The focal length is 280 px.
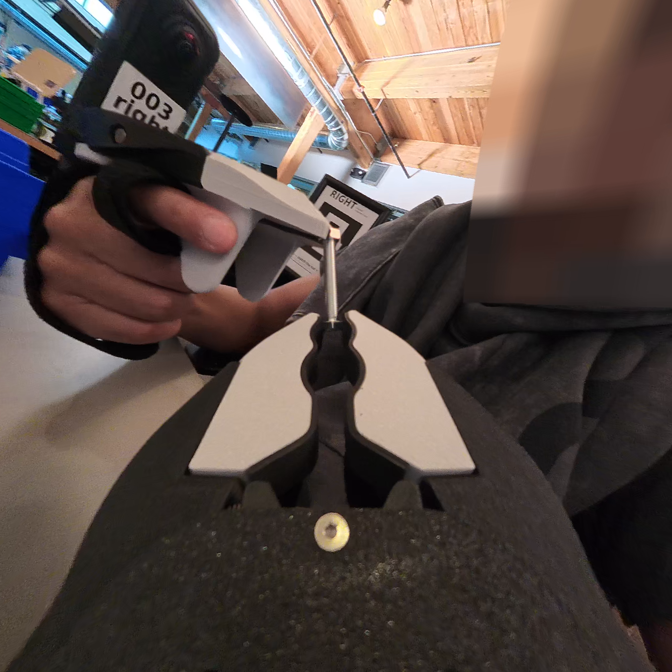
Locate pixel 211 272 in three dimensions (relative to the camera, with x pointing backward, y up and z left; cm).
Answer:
(-12.9, 2.9, 5.7)

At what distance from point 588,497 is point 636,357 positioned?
0.127 m

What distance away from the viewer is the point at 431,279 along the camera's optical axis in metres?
0.352

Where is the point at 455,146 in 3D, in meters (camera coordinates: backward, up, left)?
(-3.909, 2.628, -1.652)

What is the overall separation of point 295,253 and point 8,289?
647mm

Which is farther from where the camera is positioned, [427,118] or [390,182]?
[390,182]

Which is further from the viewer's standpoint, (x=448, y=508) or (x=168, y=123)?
(x=168, y=123)

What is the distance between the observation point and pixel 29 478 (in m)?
0.143

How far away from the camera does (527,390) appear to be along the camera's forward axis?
0.260 meters

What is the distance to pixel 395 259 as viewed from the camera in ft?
1.203

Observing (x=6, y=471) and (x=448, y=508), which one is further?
(x=6, y=471)

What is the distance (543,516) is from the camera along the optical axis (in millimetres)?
55

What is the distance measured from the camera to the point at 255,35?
325.3cm

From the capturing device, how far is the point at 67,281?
139mm

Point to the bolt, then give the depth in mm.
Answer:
(330, 280), 126 mm

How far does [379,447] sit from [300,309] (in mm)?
346

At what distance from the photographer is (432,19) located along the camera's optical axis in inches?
105.62

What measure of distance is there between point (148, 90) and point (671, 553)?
47.1cm
